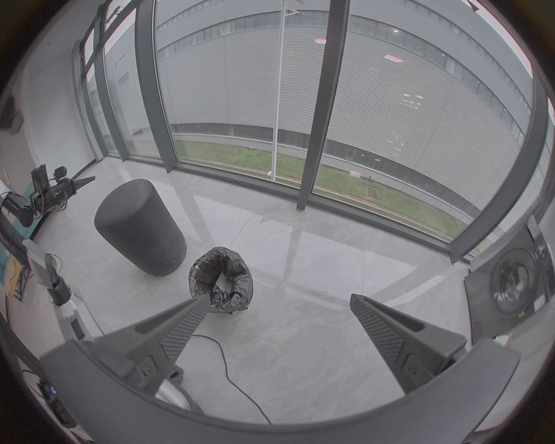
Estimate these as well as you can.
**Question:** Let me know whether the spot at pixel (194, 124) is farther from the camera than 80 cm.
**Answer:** yes

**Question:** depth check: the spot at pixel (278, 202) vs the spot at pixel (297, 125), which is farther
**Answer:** the spot at pixel (278, 202)

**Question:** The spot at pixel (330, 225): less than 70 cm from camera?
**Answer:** no

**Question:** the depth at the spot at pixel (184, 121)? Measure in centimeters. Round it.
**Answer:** 103 cm

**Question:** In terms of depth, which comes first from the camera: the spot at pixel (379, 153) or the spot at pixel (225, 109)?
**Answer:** the spot at pixel (379, 153)

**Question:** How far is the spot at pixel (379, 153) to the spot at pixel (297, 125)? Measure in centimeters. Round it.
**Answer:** 52 cm

